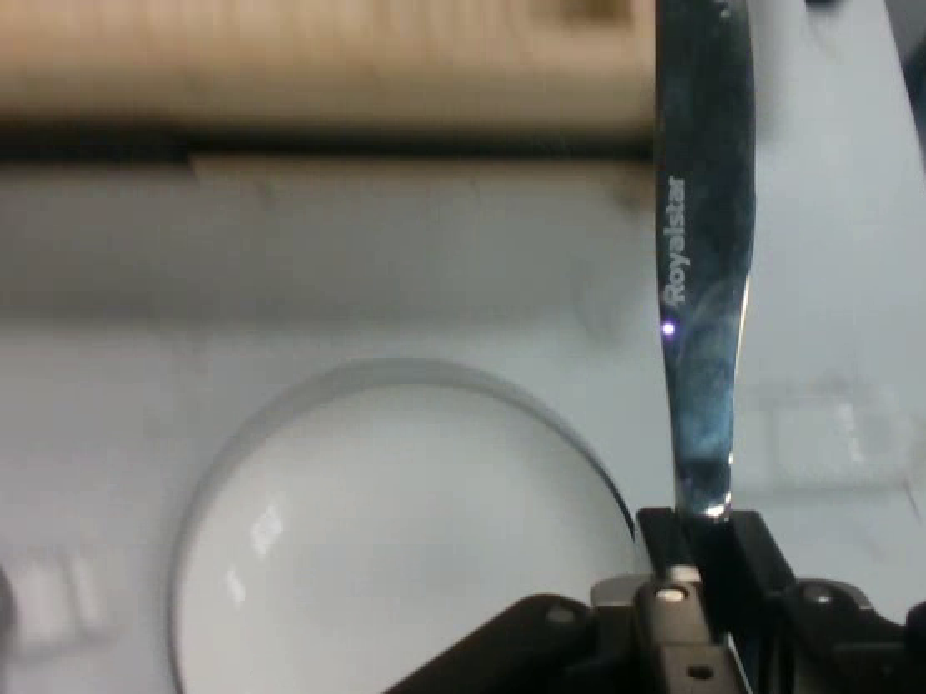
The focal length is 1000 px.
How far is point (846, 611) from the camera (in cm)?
13.3
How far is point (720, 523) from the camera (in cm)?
17.1
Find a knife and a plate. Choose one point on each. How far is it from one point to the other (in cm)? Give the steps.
Knife: at (700, 302), depth ~ 16.5 cm
Plate: at (398, 570), depth ~ 40.1 cm
Offset in the image plane ~ 12.0 cm
Depth offset = 40.1 - 16.5 = 23.6 cm
Total distance = sqrt(offset in the image plane**2 + depth offset**2) = sqrt(12.0**2 + 23.6**2) = 26.5 cm
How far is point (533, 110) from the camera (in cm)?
34.9
